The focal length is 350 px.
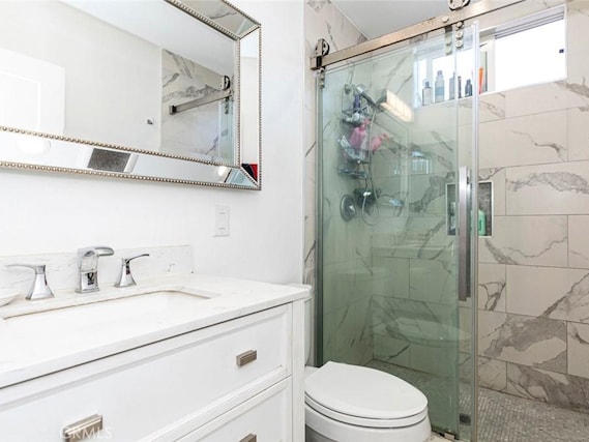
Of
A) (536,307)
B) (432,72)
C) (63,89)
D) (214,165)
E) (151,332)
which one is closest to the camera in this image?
(151,332)

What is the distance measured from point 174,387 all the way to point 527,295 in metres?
2.20

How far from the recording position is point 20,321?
2.61ft

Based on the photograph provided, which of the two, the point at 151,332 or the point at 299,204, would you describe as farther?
the point at 299,204

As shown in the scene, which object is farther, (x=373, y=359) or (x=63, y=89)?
(x=373, y=359)

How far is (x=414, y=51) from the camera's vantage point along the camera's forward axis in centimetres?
175

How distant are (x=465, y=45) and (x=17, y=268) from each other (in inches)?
73.8

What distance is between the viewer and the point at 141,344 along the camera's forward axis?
60cm

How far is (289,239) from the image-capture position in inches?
74.0

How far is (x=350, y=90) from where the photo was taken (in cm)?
206

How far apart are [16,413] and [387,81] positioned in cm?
196

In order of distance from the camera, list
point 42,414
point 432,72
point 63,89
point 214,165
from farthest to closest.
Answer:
point 432,72
point 214,165
point 63,89
point 42,414

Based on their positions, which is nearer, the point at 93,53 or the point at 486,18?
the point at 93,53

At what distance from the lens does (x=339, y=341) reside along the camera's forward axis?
215 centimetres

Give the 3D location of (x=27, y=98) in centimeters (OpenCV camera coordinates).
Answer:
(-70, -32, 93)

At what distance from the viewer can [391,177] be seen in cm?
191

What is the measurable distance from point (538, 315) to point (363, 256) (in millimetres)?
1122

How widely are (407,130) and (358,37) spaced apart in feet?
3.71

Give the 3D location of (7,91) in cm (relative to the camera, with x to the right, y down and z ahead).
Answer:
(-72, -33, 90)

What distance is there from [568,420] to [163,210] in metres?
2.33

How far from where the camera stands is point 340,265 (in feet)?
6.99

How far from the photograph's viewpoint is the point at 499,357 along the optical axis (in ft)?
7.18

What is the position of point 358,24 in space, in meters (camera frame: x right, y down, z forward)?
(0.46, -1.40, 2.47)
